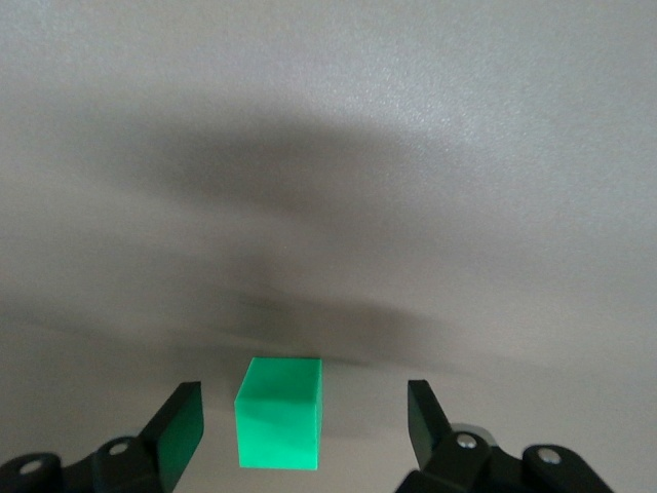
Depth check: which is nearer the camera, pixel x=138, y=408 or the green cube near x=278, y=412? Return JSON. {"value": "green cube near x=278, y=412"}
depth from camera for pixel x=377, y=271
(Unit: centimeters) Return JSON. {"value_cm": 18.6}
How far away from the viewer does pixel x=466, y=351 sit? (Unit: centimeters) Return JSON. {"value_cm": 19.5}
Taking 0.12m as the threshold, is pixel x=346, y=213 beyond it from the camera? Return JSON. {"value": true}
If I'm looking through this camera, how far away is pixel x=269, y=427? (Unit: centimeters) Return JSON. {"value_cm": 16.7}
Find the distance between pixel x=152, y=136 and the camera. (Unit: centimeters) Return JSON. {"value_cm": 17.3}
